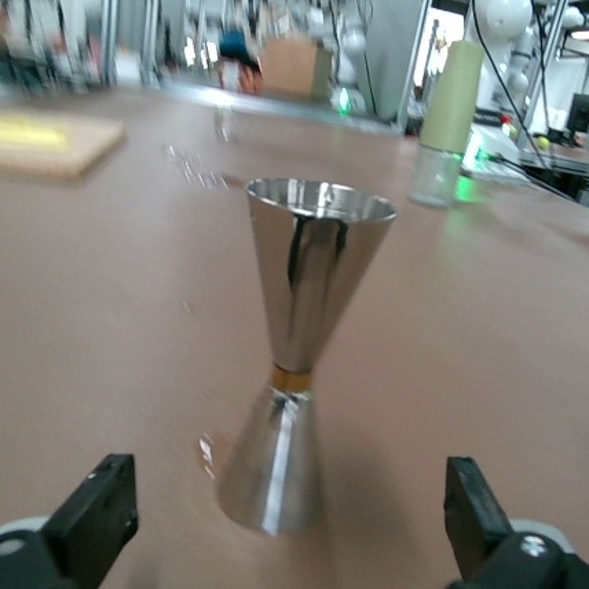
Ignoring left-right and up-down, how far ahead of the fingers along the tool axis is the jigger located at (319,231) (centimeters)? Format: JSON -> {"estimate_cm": 0.7}
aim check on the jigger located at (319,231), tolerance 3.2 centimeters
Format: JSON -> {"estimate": false}
